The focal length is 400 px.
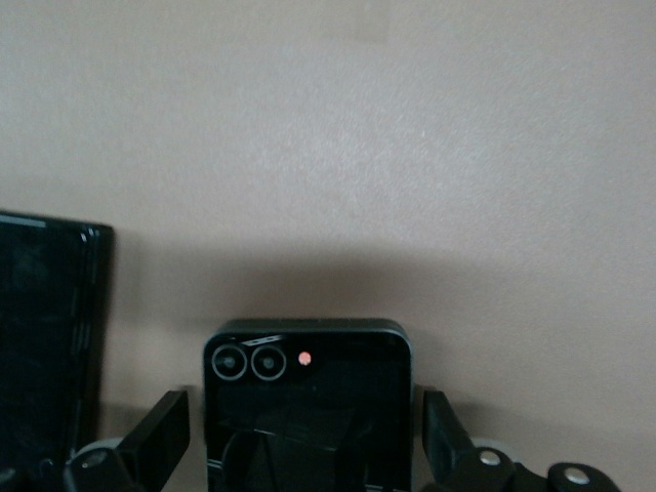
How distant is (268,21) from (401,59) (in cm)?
4.9

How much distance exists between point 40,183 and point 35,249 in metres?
0.03

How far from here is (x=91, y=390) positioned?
14.8cm

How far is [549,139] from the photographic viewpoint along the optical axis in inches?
5.48

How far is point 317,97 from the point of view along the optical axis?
0.14m

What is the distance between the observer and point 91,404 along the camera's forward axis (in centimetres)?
15.0

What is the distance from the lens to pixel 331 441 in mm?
132

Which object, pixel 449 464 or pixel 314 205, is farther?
pixel 314 205

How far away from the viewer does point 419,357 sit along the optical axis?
0.15 m

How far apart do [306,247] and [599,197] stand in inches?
4.17

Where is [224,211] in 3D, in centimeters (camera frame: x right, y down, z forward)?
(-3.9, -1.4, 14.4)

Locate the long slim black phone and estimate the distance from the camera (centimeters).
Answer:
(45, 339), 13.9 centimeters

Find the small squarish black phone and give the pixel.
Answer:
(308,405)

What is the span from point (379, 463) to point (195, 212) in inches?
4.26

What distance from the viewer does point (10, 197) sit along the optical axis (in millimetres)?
147

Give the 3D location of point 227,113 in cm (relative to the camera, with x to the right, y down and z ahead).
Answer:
(-3.7, -4.9, 14.2)

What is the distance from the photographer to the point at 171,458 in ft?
0.44

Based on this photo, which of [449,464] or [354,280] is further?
[354,280]
